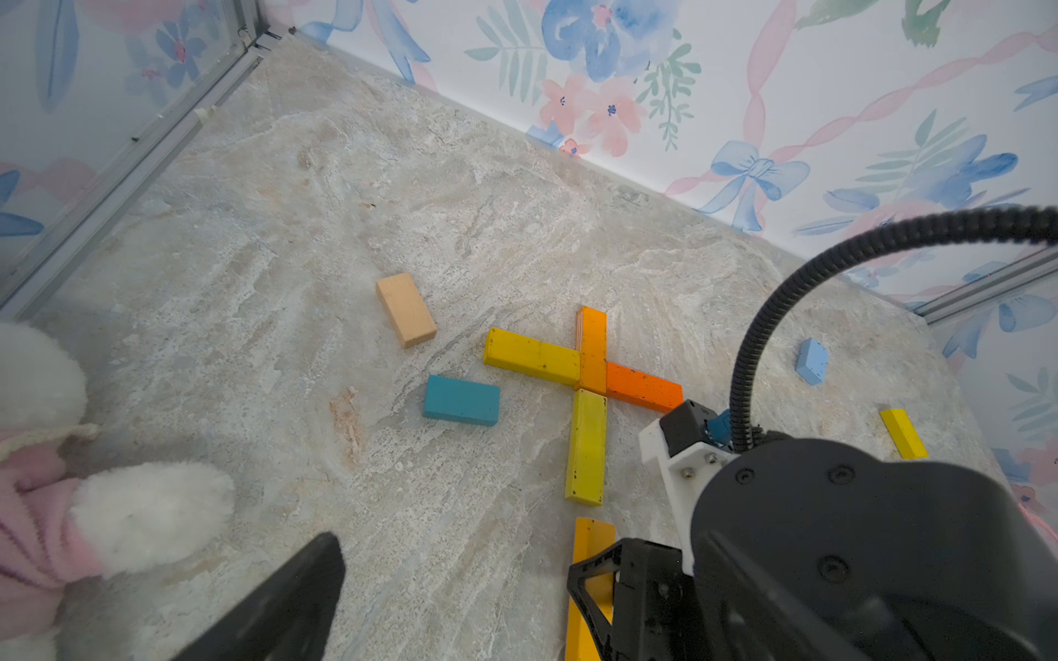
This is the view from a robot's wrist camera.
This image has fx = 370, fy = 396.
(1) Someone named the side of the orange block at <589, 318> that the bare wood block at <398, 294> is on and got it right. Which side did they name, left or right?
Solution: Left.
(2) Suppose the image were accidentally flipped horizontally. Would the orange block at <589, 318> then show up to the right or left of the bare wood block at <398, 294>?
Solution: Left.
